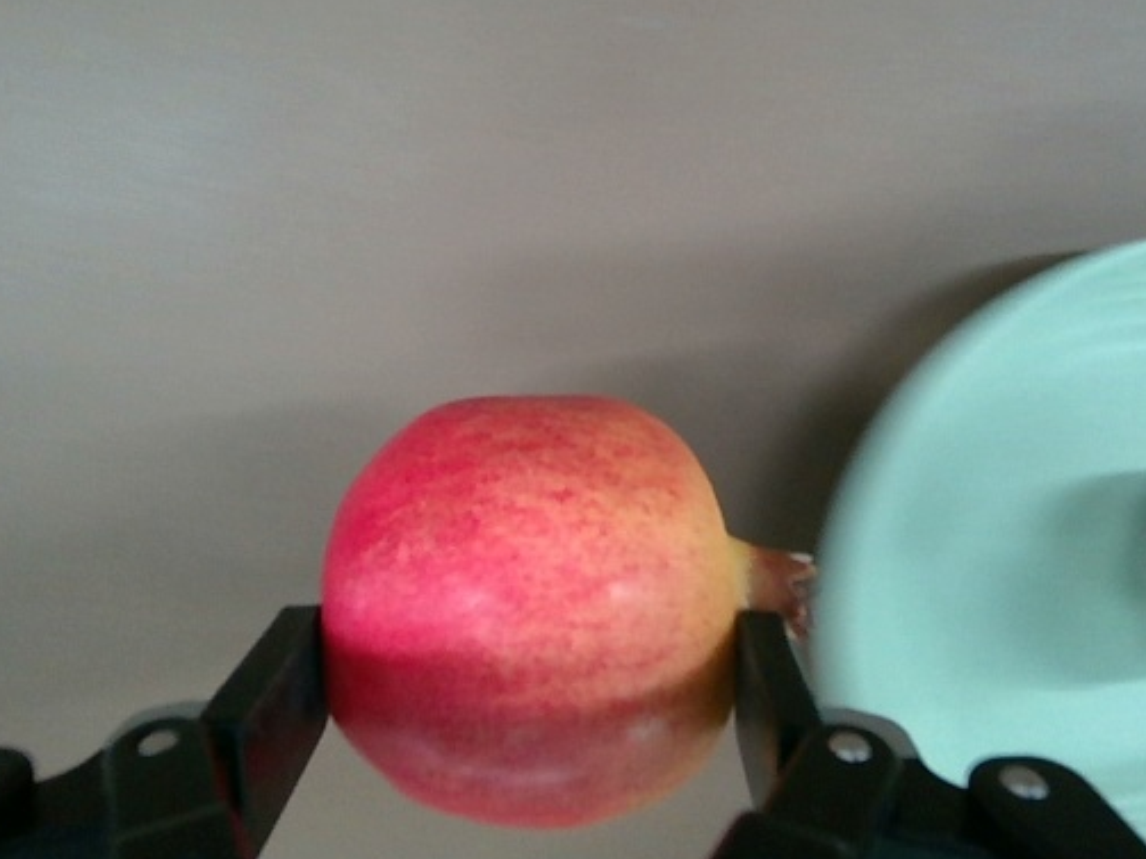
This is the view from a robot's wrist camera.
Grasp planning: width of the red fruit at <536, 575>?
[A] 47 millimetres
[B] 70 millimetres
B
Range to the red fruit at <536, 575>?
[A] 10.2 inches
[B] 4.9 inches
B
